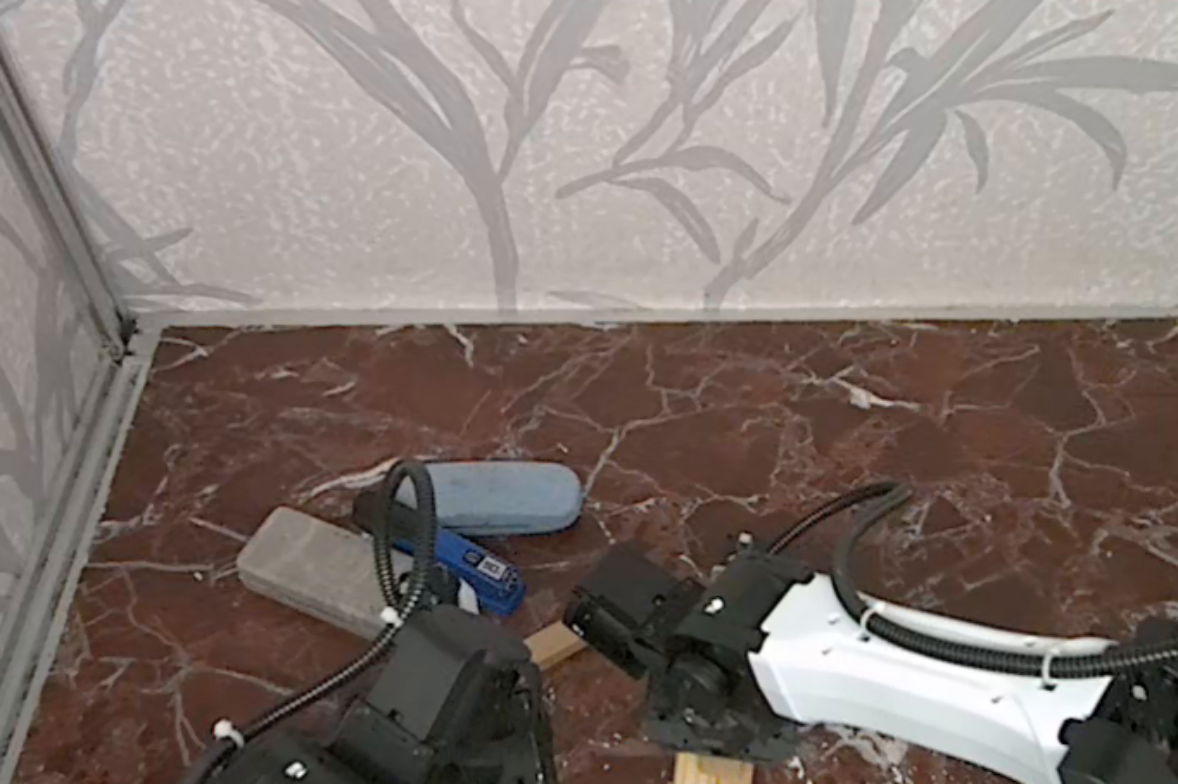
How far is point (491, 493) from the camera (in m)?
1.066
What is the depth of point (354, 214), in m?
1.190
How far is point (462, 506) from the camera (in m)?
1.058
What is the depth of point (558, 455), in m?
1.138
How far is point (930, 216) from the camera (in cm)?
120.5
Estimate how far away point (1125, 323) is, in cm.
125.7
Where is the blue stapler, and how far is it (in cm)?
(394, 522), 103.9 cm
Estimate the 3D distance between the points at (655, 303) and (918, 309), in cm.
26.4
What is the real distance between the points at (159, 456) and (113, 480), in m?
0.044
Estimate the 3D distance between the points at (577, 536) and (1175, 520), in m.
0.514
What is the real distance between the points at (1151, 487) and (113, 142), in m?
0.966
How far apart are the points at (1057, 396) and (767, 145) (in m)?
0.358
